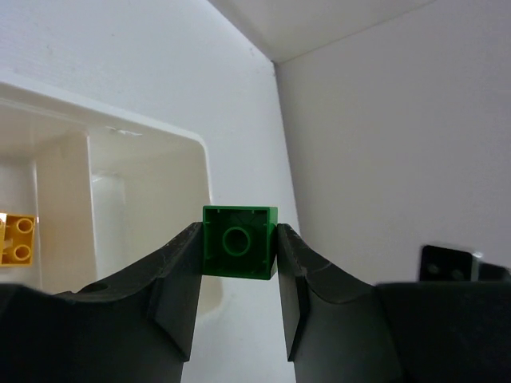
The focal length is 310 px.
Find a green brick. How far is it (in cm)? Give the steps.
Location: (240, 233)
Opposite edges: (239, 277), (240, 207)
Size in the image = √((240 - 239)² + (277 - 207)²) = 70 px
Physical size ≈ 3.1 cm
Depth = focal length · physical size / size in the image = 310 · 3.1 / 70 = 13.7 cm
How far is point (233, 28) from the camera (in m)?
0.564
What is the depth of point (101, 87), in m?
0.288
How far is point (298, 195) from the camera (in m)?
0.710
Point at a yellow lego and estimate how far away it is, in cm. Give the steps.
Location: (17, 227)
Opposite edges: (17, 215), (17, 266)
Size in the image = 266 - 215 = 51 px
Physical size ≈ 3.1 cm
Depth = focal length · physical size / size in the image = 310 · 3.1 / 51 = 18.8 cm
